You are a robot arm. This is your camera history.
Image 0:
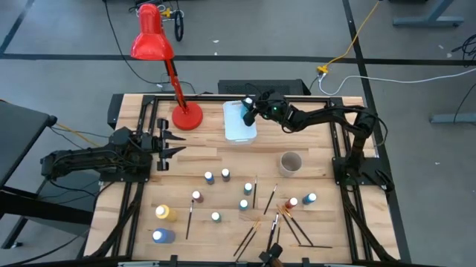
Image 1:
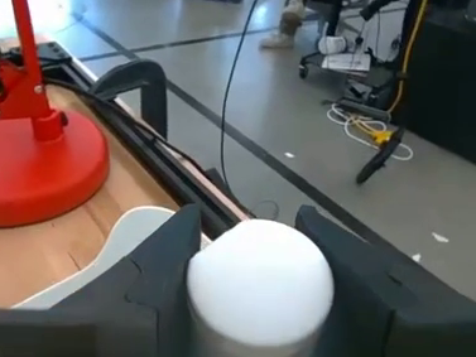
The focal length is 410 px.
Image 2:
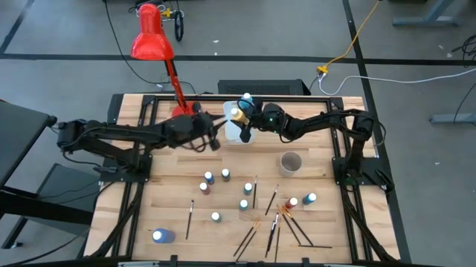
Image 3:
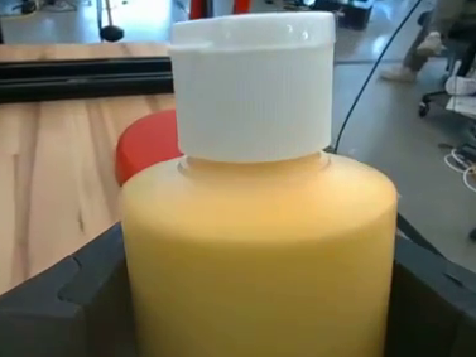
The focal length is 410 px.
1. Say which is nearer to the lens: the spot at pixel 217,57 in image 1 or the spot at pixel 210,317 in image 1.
the spot at pixel 210,317 in image 1
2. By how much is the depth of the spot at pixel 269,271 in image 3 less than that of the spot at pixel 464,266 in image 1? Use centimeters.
144.5 centimeters
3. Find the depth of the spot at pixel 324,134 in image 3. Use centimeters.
7.4 centimeters
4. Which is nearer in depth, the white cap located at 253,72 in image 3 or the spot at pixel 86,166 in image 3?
the white cap located at 253,72 in image 3
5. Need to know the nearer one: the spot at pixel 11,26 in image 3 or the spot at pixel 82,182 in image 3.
the spot at pixel 82,182 in image 3
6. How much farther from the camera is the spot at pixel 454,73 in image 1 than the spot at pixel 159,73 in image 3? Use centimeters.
152.0 centimeters
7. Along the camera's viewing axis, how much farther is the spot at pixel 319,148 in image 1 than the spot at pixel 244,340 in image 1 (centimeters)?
197.5 centimeters
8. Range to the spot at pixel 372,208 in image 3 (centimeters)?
7.0 centimeters
